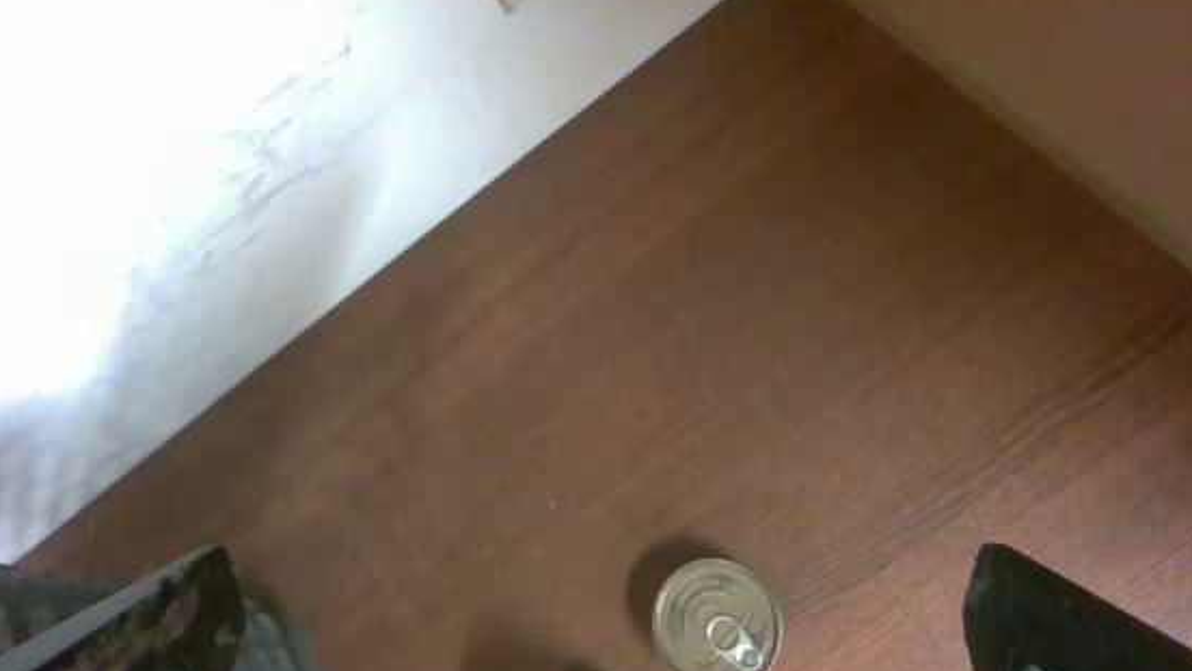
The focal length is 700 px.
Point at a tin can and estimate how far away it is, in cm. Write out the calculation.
Position in the image: (718, 620)
Endpoints: (674, 668), (761, 581)
Apparent size = √((761 − 674)² + (668 − 581)²) = 123 px
Actual size ≈ 7.2 cm
Distance from the camera = focal length × actual size / apparent size = 700 × 7.2 / 123 = 41.0 cm
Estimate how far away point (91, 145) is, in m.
0.40
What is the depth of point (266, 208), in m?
0.49
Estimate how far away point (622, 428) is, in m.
0.50
